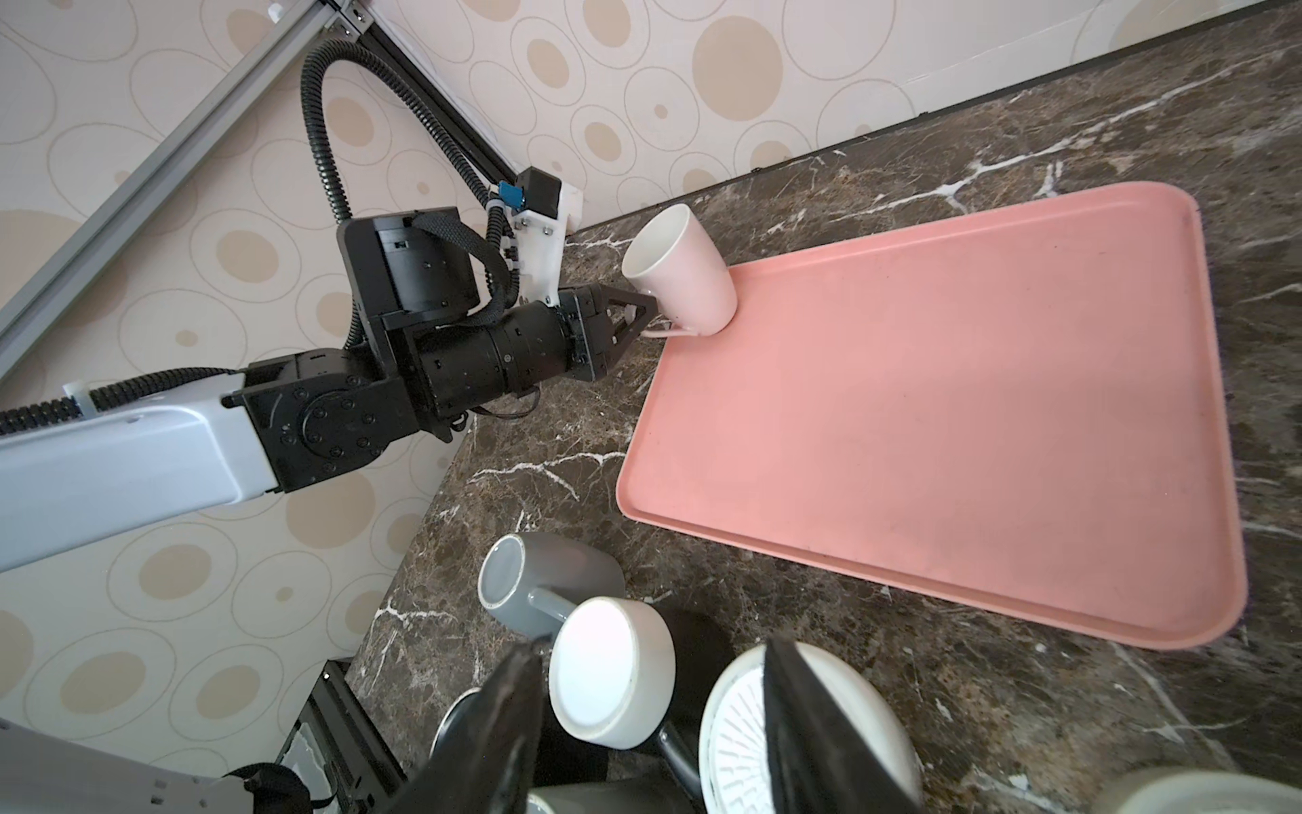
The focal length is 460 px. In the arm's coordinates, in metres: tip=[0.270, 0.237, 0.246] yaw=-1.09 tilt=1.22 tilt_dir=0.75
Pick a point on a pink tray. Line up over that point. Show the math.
Pink tray: at (942, 422)
Where the gripper would land: (903, 735)
Gap right in the image ~ 0.078 m
Gap up in the image ~ 0.157 m
Image right, in the arm's axes = (cos(yaw), sin(yaw)) = (cos(-1.09), sin(-1.09)) = (0.462, -0.887)
Image up, in the arm's axes = (-sin(yaw), cos(yaw)) = (0.887, 0.462)
Move = gap right * image right + gap up * image up = 0.078 * (0.462, -0.887) + 0.157 * (0.887, 0.462) = (0.175, 0.003) m
Target = tip + move = (0.270, 0.237) + (0.175, 0.003) = (0.445, 0.240) m
Distance to move = sqrt(0.175**2 + 0.003**2) = 0.175 m
Lined up before moving (within 0.02 m)? 0.175 >= 0.02, so no
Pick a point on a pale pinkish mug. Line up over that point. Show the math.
Pale pinkish mug: at (675, 266)
Where the gripper would land: (903, 735)
Gap right in the image ~ -0.058 m
Gap up in the image ~ 0.310 m
Image right, in the arm's axes = (cos(yaw), sin(yaw)) = (cos(-1.09), sin(-1.09)) = (0.462, -0.887)
Image up, in the arm's axes = (-sin(yaw), cos(yaw)) = (0.887, 0.462)
Move = gap right * image right + gap up * image up = -0.058 * (0.462, -0.887) + 0.310 * (0.887, 0.462) = (0.248, 0.195) m
Target = tip + move = (0.270, 0.237) + (0.248, 0.195) = (0.518, 0.432) m
Distance to move = sqrt(0.248**2 + 0.195**2) = 0.315 m
Lined up before moving (within 0.02 m)? 0.315 >= 0.02, so no
